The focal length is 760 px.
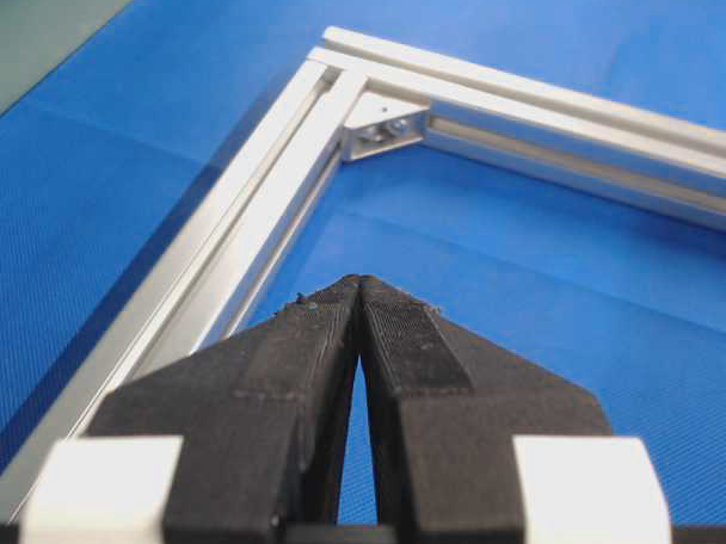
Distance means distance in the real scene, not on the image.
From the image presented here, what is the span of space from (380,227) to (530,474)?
23.9cm

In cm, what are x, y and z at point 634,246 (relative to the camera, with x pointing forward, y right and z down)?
(31.1, 11.1, -1.0)

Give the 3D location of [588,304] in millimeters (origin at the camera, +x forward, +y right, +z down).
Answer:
(288, 85, 12)

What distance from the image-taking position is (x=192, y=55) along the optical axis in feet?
1.202

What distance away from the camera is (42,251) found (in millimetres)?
282

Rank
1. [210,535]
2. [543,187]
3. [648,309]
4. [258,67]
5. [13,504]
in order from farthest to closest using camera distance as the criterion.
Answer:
[258,67], [543,187], [648,309], [13,504], [210,535]

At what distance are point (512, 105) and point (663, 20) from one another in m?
0.160

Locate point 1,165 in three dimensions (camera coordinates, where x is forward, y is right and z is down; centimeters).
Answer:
(30.9, -14.9, -4.4)

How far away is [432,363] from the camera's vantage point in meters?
0.091

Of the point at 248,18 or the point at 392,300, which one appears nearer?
the point at 392,300

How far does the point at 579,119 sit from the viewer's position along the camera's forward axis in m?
0.319

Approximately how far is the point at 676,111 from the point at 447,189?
0.133 m

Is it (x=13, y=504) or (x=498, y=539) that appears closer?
(x=498, y=539)

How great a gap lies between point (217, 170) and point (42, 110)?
0.087 m

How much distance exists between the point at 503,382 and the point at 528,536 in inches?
0.90

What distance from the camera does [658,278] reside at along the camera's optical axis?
0.301 metres

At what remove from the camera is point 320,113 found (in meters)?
0.309

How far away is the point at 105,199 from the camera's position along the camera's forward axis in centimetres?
30.1

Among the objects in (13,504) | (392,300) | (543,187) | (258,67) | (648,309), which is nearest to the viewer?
(392,300)

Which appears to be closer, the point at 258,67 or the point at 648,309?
the point at 648,309

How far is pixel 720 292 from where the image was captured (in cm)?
30.0

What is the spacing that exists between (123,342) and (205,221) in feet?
0.185

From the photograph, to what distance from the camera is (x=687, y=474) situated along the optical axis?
9.70 inches
